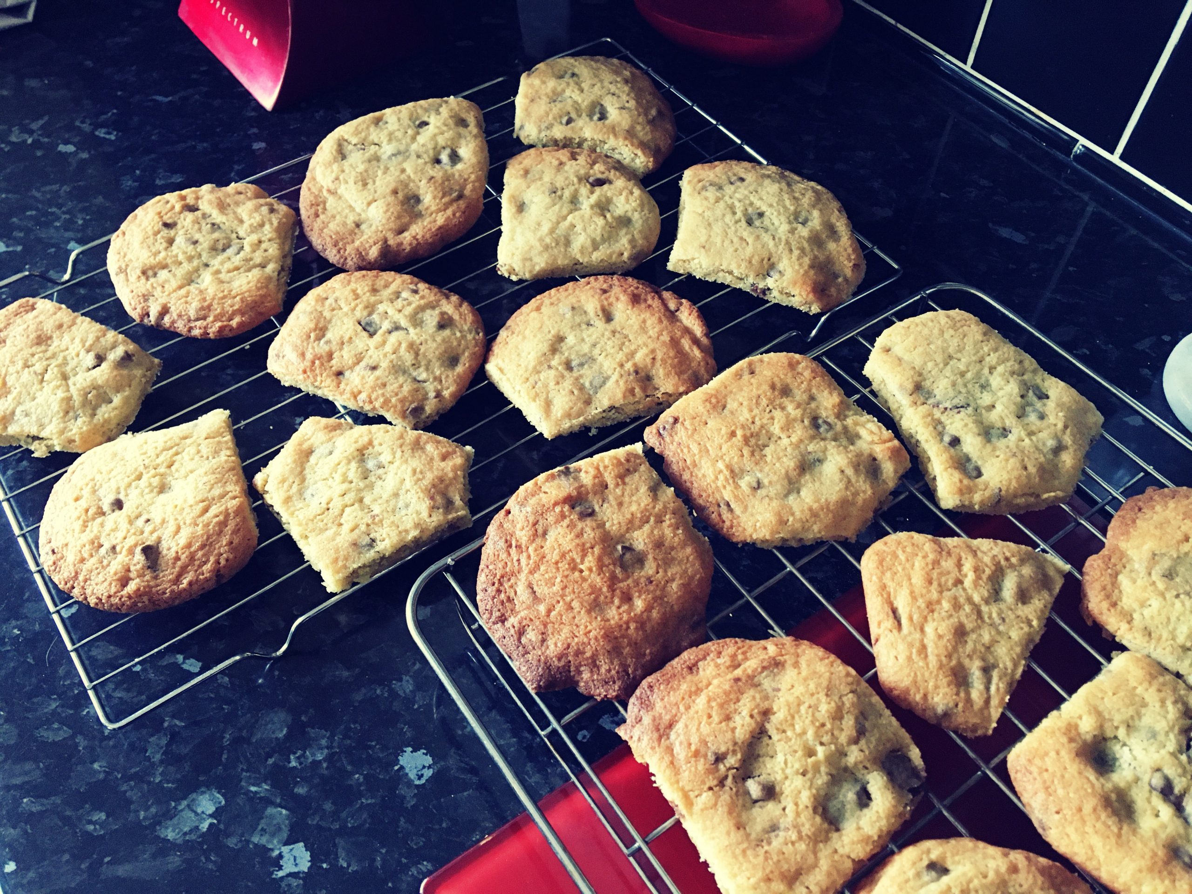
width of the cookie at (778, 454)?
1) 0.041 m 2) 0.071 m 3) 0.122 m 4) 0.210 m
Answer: 2
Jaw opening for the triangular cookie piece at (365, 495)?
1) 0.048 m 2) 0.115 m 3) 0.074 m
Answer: 3
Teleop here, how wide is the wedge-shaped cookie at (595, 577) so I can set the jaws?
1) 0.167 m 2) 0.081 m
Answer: 2
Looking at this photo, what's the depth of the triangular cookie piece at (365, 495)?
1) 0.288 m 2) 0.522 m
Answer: 2
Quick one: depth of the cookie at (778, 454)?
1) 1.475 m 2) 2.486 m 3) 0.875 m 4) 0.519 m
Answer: 4
